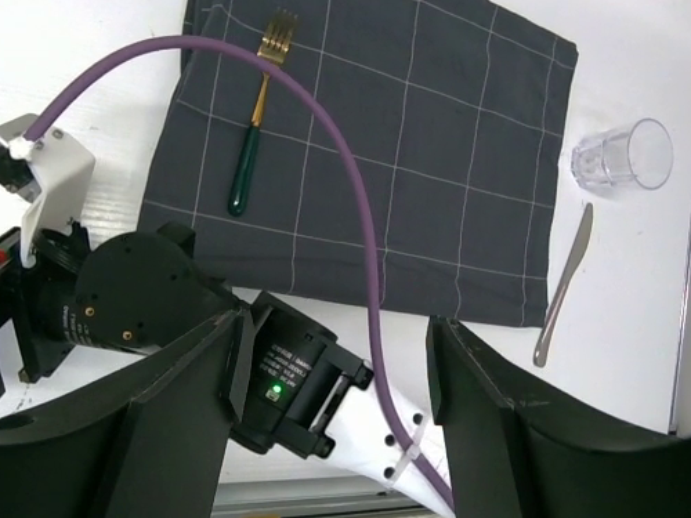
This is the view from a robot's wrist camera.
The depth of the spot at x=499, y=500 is 8 cm.
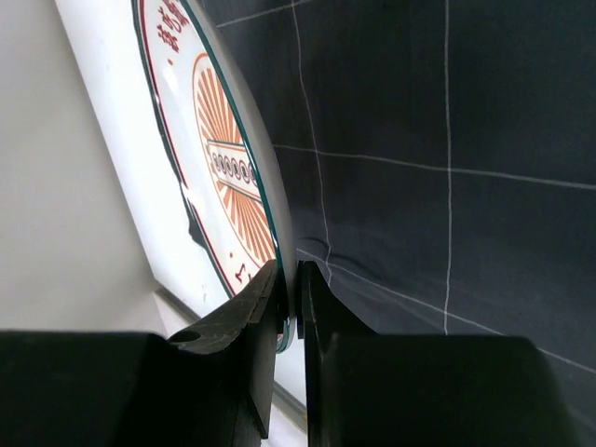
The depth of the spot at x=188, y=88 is 22 cm.
